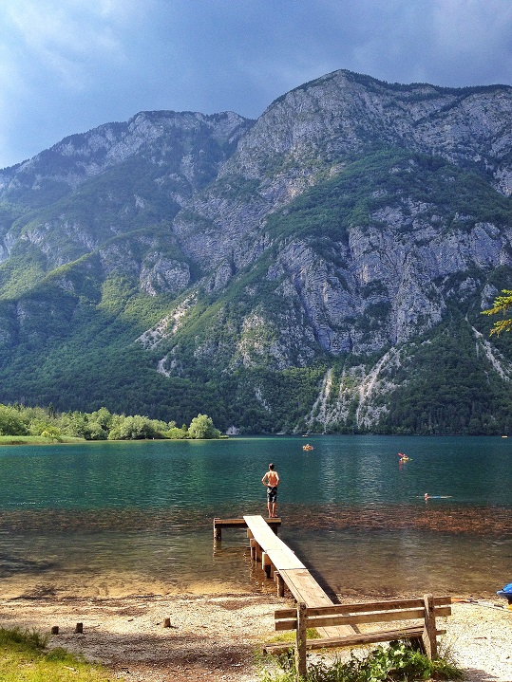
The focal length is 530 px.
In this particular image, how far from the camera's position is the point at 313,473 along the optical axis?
259ft

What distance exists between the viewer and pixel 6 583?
24422mm

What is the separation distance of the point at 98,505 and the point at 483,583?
35.1m

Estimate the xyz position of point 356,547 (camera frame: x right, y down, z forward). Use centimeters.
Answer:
(600, 1235, 3156)

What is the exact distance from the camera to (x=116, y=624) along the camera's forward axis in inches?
710

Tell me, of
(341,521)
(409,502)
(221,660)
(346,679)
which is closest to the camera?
(346,679)

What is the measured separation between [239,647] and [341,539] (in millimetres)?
19852

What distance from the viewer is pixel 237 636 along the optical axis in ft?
53.7

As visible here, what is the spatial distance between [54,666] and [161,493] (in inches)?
1738

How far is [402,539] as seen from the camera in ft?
112

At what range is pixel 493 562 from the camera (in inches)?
1105

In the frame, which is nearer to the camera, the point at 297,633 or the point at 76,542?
the point at 297,633

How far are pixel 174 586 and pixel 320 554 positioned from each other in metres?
9.57

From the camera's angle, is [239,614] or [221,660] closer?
[221,660]

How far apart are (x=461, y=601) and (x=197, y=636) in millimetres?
11107

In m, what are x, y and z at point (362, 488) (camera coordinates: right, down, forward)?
(12.50, 17.30, 62.22)

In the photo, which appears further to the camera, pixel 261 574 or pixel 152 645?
pixel 261 574

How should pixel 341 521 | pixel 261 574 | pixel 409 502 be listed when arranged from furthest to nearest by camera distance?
pixel 409 502
pixel 341 521
pixel 261 574

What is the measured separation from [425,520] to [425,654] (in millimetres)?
30158

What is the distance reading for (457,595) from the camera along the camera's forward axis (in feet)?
74.5

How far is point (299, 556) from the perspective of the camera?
29.5 m

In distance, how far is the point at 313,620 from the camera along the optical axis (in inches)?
476

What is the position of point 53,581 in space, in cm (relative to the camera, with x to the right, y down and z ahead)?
(-954, 1137, 2495)
